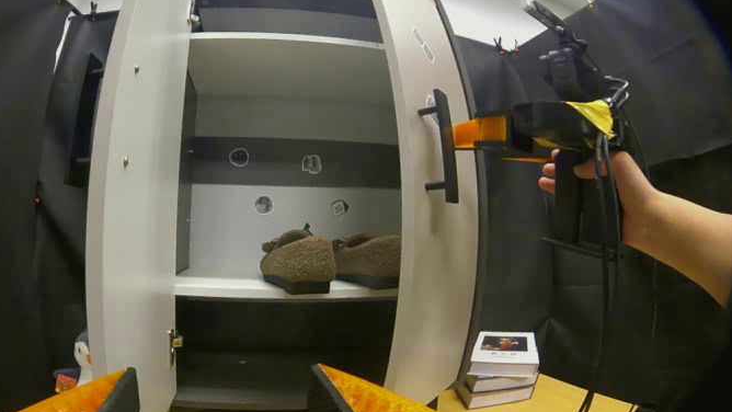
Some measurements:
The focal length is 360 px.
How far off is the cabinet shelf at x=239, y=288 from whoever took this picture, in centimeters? roughly 41.8 centimeters
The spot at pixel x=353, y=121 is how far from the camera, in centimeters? roughly 77.2 centimeters
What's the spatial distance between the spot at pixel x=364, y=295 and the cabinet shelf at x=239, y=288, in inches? roughly 6.6 inches
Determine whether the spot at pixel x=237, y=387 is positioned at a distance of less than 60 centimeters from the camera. yes
